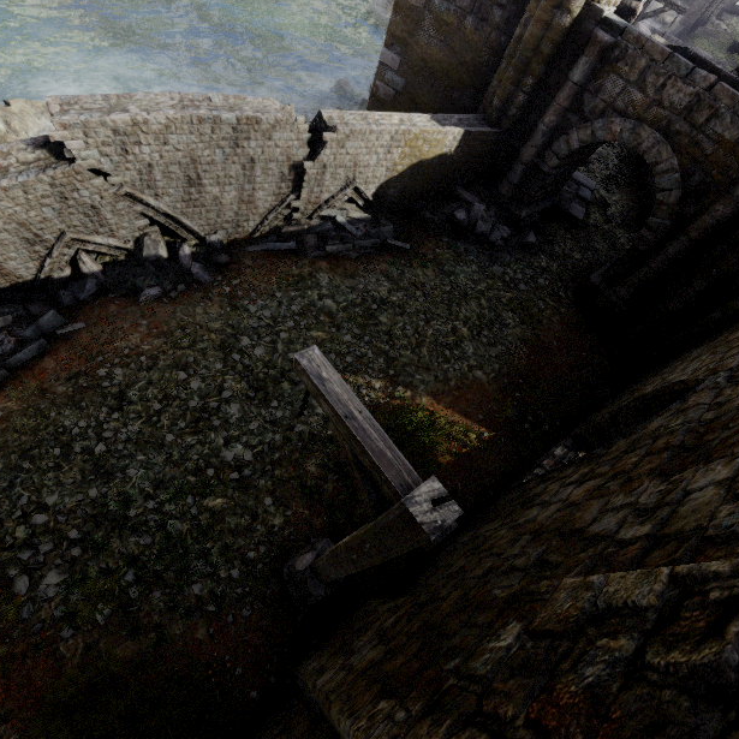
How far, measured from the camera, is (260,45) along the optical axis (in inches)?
814

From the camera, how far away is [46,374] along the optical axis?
6.89 meters

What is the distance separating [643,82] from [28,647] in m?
14.8

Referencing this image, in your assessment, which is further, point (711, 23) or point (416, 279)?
point (711, 23)

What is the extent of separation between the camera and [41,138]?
21.6 ft

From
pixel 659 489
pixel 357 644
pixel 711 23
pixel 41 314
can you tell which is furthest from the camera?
pixel 711 23

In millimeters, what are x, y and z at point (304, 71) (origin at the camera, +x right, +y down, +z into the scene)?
(-3462, -15882, 20189)

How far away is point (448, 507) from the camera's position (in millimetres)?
2379

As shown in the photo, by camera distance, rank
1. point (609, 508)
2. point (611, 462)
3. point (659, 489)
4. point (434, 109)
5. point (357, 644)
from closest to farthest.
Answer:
point (659, 489) → point (609, 508) → point (357, 644) → point (611, 462) → point (434, 109)

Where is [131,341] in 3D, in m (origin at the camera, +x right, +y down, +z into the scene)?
(-4.67, -0.55, 7.50)

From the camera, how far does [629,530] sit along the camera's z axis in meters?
3.08

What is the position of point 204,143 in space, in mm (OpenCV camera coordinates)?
(-3190, -4383, 7357)

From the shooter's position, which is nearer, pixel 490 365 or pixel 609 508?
pixel 609 508

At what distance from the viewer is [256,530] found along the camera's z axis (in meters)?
6.38

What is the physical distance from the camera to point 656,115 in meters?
8.43

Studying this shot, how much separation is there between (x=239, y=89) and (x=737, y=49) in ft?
129

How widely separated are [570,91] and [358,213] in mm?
5833

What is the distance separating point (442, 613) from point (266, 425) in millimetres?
4977

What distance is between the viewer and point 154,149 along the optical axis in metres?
7.02

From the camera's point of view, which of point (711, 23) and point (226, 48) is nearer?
point (226, 48)

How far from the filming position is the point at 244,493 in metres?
6.61

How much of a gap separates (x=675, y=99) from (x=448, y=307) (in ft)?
20.8

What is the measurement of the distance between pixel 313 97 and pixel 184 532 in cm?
1904
